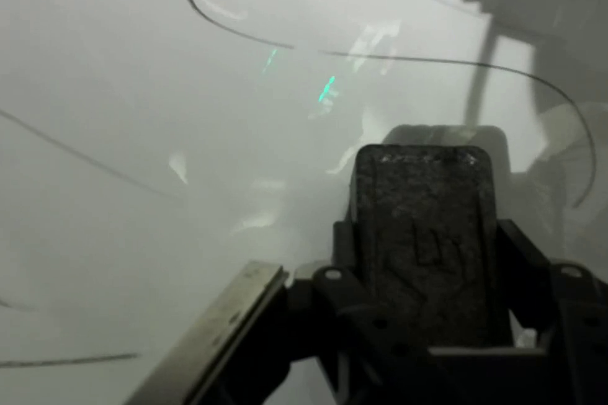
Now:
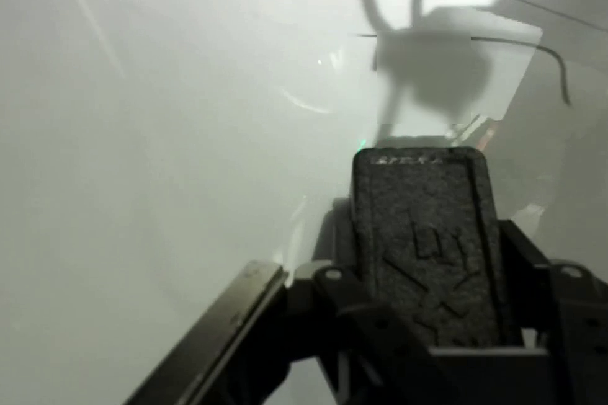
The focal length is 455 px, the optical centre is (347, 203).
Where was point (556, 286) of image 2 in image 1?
on the gripper
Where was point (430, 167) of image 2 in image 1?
moved
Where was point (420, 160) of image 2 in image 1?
moved
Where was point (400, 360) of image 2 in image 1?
on the gripper
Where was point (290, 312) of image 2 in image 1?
on the gripper
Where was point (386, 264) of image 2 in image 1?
moved
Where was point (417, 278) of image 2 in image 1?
moved
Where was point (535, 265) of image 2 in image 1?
on the gripper
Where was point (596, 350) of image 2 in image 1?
on the gripper
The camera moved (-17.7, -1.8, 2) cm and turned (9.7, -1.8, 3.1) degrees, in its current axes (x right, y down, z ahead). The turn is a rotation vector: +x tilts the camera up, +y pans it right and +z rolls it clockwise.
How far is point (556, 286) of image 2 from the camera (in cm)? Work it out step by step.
In image 1: it moves with the camera, so can't triangulate
Estimated depth ≈ 11.8 cm
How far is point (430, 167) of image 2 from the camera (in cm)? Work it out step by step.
In image 1: it moved, so can't triangulate
Estimated depth ≈ 15.8 cm
